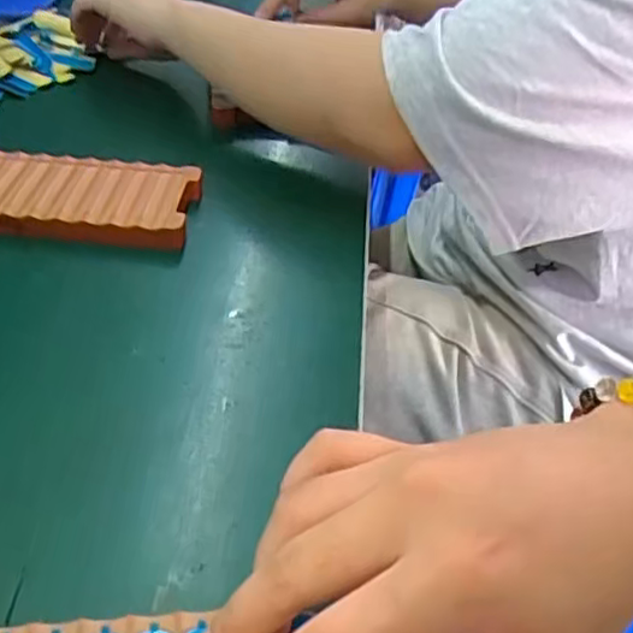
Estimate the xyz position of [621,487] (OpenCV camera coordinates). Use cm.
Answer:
(8.8, 5.0, 22.6)

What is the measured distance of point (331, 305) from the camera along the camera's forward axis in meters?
0.409

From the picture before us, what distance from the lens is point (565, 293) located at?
59.1cm

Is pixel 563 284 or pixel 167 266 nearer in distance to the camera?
pixel 167 266

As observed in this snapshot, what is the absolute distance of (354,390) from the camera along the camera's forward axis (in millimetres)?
359

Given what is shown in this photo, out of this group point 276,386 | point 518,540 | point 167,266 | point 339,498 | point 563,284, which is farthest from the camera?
point 563,284

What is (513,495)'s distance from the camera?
0.214 m

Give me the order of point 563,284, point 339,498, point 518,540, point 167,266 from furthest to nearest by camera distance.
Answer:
point 563,284 → point 167,266 → point 339,498 → point 518,540

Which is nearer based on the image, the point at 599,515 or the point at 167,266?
the point at 599,515

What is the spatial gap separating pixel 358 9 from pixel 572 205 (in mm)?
379

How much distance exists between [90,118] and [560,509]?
20.12 inches

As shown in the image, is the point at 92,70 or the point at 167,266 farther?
the point at 92,70

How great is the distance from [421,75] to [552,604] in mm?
304

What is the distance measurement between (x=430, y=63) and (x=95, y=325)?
22.8 centimetres

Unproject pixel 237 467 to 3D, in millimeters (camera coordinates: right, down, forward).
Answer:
(-33, 64, 317)

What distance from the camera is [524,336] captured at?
605 mm

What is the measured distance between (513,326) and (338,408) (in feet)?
0.987

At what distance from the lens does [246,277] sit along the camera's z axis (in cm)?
42.2

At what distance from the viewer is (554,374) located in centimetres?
59.3

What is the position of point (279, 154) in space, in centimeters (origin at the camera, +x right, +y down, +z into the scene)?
(-2.8, -11.9, 56.7)

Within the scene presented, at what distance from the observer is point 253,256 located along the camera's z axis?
438 mm

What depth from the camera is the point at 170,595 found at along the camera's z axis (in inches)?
10.52

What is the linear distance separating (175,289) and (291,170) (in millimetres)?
187
